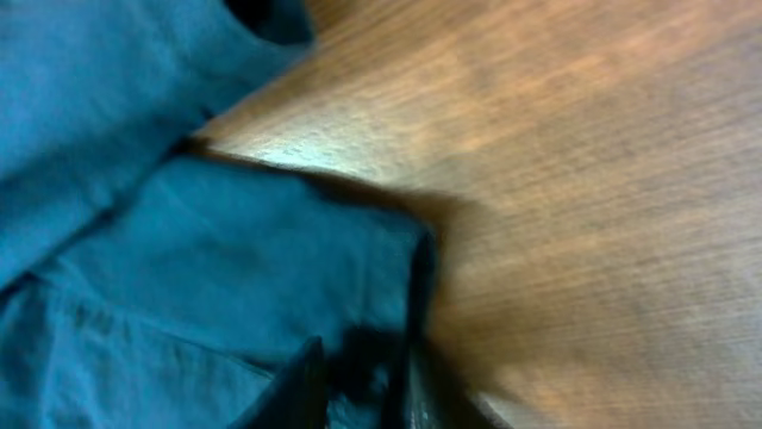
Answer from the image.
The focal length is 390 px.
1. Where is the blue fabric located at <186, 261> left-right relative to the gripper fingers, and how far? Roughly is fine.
Left 6 centimetres.
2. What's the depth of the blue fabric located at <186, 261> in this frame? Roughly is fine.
12 centimetres.
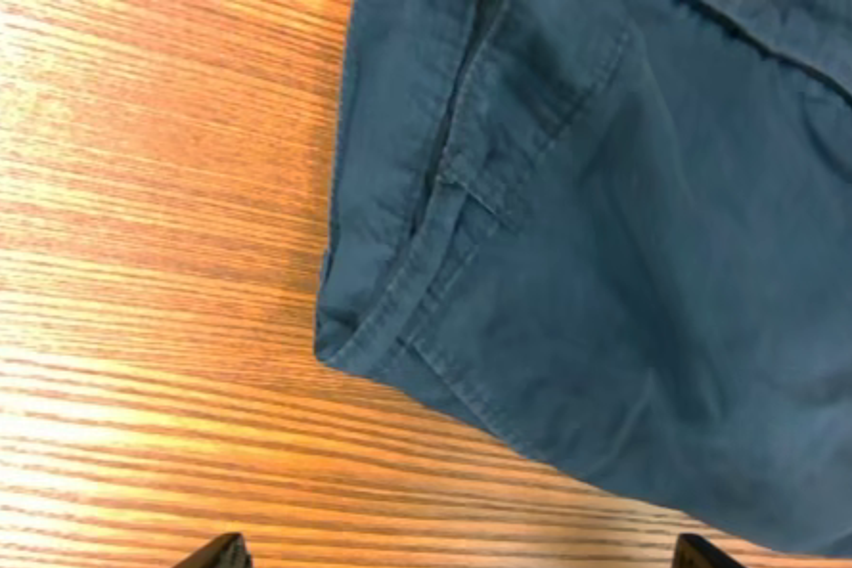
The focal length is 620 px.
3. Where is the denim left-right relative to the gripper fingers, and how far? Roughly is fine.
Right 9 centimetres.
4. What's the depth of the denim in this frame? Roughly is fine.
24 centimetres.
